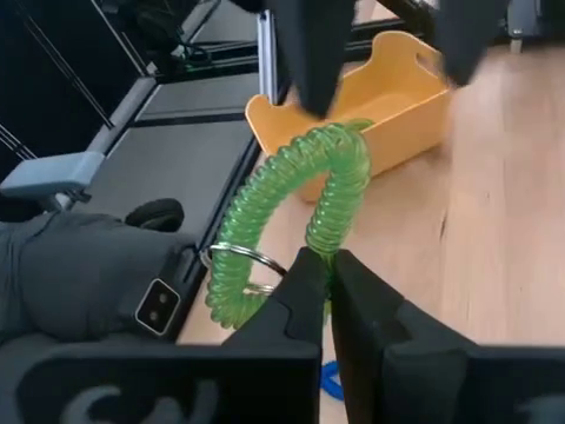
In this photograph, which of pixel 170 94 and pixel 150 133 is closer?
pixel 150 133

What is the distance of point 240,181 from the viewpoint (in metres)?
0.486

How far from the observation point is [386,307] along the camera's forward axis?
0.072 metres

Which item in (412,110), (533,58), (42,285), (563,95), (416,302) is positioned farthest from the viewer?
(42,285)

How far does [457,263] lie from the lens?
1.074ft

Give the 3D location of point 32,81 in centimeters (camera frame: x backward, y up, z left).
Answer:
(-215.5, 73.2, 140.6)

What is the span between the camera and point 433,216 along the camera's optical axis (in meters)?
0.363

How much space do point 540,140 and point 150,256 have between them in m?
0.583

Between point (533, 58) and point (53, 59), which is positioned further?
point (53, 59)

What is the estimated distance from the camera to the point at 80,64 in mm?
2459

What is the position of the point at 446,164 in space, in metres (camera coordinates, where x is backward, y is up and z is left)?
(-0.396, 0.049, -0.171)

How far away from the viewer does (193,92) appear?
109.63 inches

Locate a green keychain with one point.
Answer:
(287, 212)

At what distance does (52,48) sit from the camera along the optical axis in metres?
2.252

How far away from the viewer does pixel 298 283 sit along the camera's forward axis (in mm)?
83

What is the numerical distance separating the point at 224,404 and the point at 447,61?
9.0cm

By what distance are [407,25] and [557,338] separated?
1.414ft

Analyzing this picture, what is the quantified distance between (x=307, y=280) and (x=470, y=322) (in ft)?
0.863
